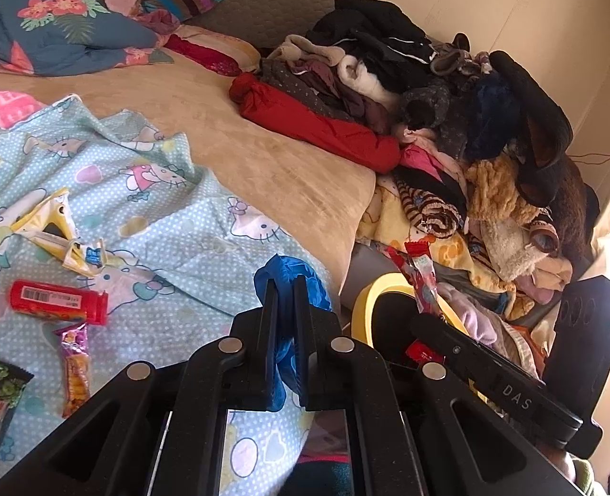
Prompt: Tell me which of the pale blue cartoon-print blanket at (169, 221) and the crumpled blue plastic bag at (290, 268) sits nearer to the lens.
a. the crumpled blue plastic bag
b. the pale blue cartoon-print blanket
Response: a

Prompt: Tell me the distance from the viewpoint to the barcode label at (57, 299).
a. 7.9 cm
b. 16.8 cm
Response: b

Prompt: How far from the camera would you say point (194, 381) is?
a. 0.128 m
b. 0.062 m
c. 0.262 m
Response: b

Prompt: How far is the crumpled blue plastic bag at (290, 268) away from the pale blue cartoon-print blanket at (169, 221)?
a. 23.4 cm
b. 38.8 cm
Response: a

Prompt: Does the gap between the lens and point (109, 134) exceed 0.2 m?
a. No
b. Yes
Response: b

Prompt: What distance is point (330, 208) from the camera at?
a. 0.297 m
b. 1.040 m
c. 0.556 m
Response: c

